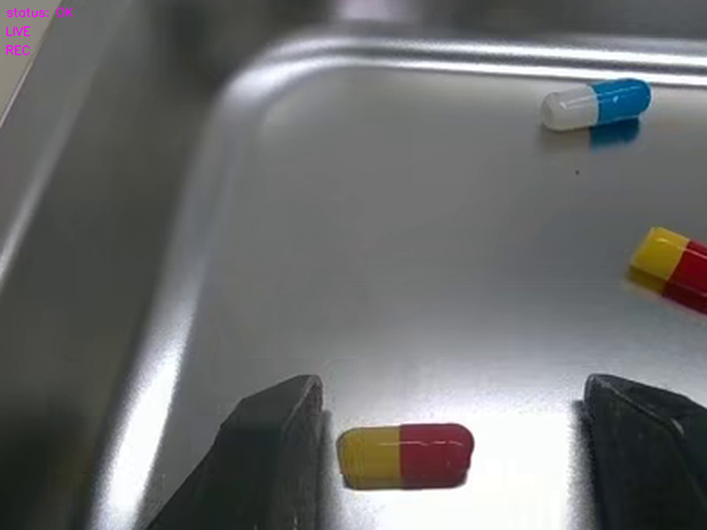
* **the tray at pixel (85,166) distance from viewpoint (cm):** 11.3
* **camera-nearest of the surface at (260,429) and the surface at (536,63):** surface at (260,429)
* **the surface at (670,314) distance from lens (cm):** 10.9
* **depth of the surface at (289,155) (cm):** 13.6
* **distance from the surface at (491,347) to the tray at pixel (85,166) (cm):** 6.9
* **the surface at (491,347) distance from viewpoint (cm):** 11.0
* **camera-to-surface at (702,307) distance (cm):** 10.9
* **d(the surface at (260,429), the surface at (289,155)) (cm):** 6.5
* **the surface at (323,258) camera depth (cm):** 12.2
